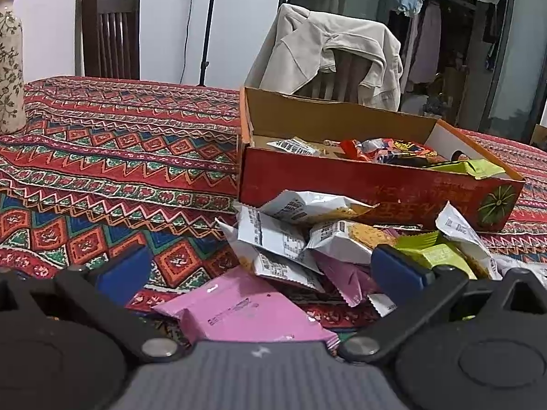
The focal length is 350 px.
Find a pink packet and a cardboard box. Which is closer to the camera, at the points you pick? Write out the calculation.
Pink packet: at (348, 278), depth: about 21.6 cm
Cardboard box: at (409, 195), depth: about 30.5 cm
Depths: 21.6 < 30.5
Closer: pink packet
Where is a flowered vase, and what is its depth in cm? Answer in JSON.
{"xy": [1, 32], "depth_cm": 32.9}
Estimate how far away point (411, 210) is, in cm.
31.5
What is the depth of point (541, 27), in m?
1.971
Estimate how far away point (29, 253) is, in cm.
20.6
